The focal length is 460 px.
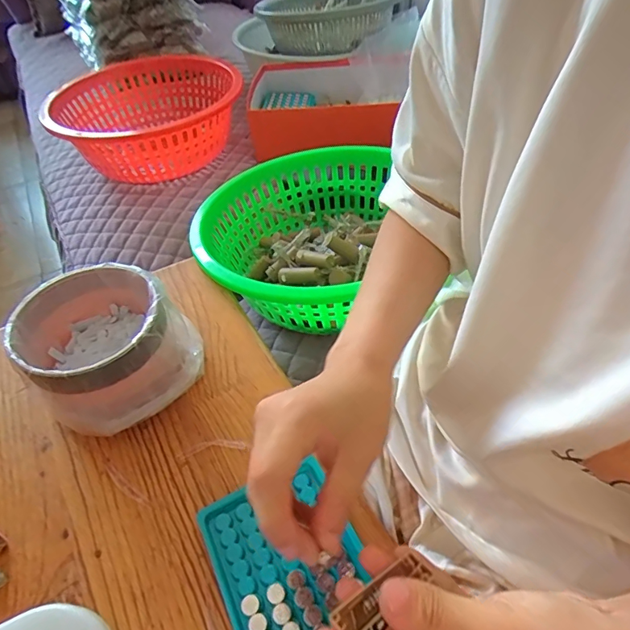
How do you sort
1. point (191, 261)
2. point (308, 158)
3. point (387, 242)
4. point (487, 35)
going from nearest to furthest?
point (487, 35) < point (387, 242) < point (191, 261) < point (308, 158)

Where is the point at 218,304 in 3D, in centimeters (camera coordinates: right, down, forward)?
(-10.0, -1.1, 48.1)

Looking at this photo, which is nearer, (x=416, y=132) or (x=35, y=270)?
(x=416, y=132)

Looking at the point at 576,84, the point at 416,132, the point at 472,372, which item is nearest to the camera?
the point at 576,84

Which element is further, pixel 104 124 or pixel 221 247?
pixel 104 124

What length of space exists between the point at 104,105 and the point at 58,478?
0.735 metres

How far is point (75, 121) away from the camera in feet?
2.652

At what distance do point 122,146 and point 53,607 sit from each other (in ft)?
2.066

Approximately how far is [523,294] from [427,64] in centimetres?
15.2

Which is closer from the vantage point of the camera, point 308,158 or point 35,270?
point 308,158

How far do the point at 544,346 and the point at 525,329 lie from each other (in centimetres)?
1.3

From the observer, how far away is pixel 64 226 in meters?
0.765

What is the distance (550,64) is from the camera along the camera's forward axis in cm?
21.6

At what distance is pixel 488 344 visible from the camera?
0.268 metres

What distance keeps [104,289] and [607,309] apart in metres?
0.382

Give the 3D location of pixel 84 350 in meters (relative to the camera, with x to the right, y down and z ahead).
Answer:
(-0.206, 0.032, 0.413)

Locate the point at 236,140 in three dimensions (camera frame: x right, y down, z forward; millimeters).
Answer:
(-154, -342, 906)

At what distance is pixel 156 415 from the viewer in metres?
0.388

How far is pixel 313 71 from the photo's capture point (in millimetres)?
840

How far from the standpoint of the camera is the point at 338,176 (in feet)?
2.230

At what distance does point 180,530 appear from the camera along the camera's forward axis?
33.1 cm

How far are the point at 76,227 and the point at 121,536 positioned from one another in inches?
22.22

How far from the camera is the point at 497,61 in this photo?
0.226 meters
